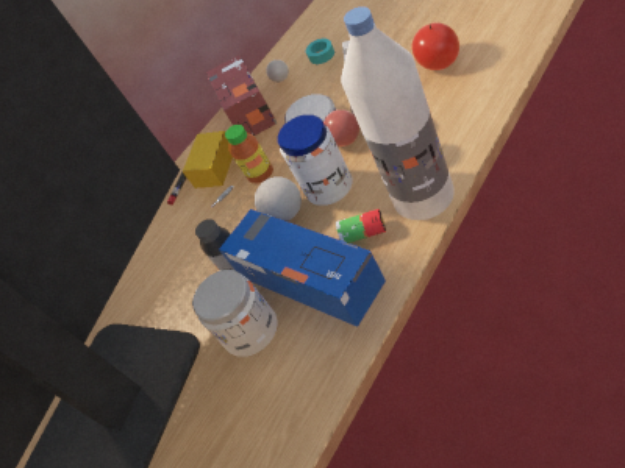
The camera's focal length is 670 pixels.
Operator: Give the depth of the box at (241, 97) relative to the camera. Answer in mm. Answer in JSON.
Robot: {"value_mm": 1088}
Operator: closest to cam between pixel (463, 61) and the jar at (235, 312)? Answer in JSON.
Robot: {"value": "jar at (235, 312)"}
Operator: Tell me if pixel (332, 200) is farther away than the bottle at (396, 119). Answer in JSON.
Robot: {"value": true}
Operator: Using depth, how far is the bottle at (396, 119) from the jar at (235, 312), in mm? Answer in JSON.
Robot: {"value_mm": 294}
